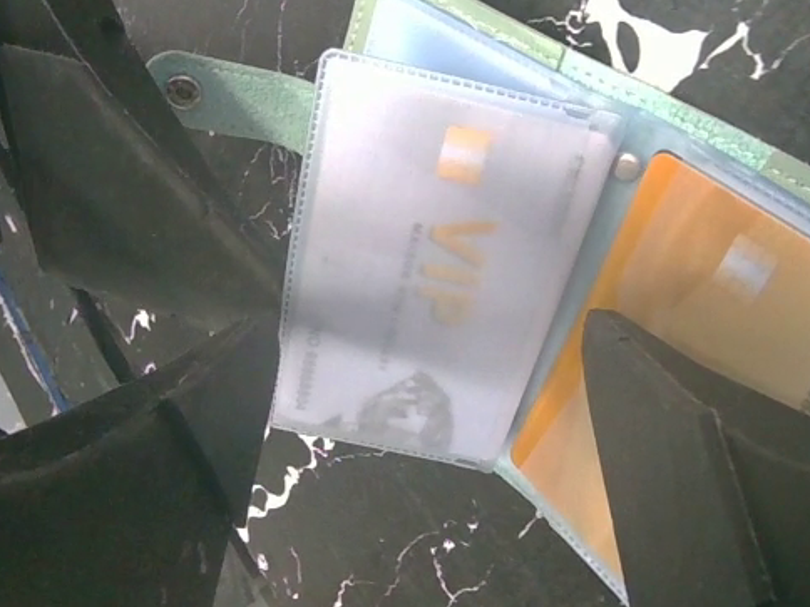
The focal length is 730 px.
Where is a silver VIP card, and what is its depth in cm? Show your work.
Location: (454, 166)
Edge pixels: (292, 236), (562, 289)
Apparent size = sqrt((562 - 292)^2 + (289 - 236)^2) = 275 px
Physical size: about 5.7 cm
Depth = focal length * physical size / apparent size = 730 * 5.7 / 275 = 15.1 cm
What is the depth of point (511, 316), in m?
0.154
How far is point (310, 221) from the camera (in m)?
0.148
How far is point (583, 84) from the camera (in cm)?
14.9
